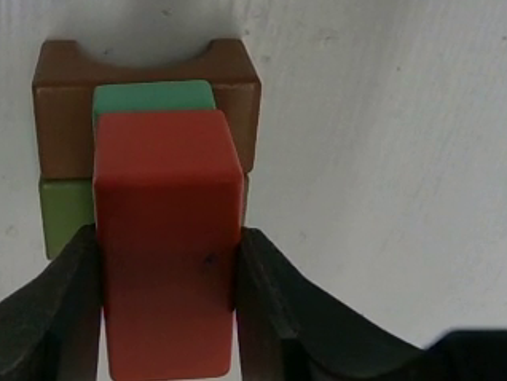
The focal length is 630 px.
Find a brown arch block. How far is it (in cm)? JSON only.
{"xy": [66, 75], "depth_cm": 16.2}
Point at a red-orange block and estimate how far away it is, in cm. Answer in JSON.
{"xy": [169, 193], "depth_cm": 12.6}
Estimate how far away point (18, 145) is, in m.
0.20
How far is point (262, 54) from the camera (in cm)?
19.2
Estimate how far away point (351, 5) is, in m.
0.19
